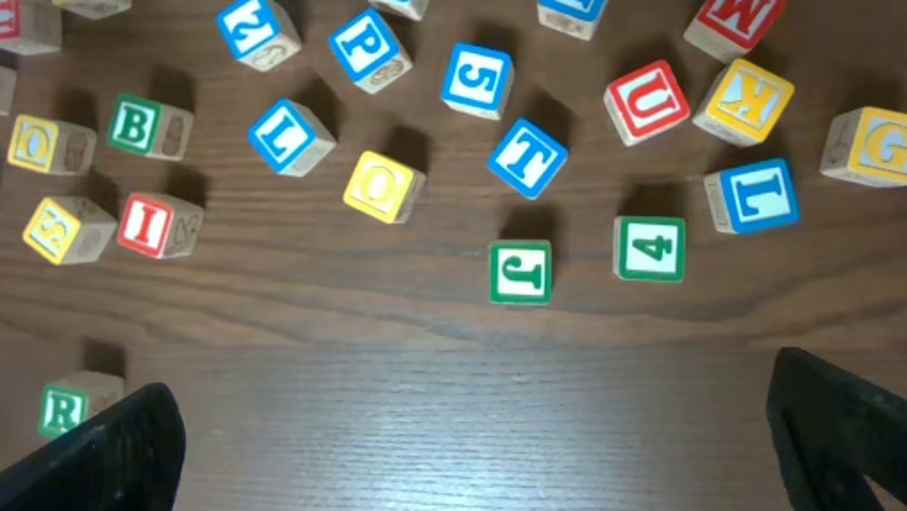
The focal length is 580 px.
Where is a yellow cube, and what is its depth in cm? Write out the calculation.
Position in the image: (748, 99)
Edges: (724, 139), (764, 69)
Size in pixels = √((764 - 724)² + (139 - 69)²) = 81 px
True size ≈ 3.6 cm
Depth = focal length × true size / size in pixels = 580 × 3.6 / 81 = 25.8 cm
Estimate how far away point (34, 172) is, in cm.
37.0
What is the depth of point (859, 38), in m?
0.29
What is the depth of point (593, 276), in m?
0.31
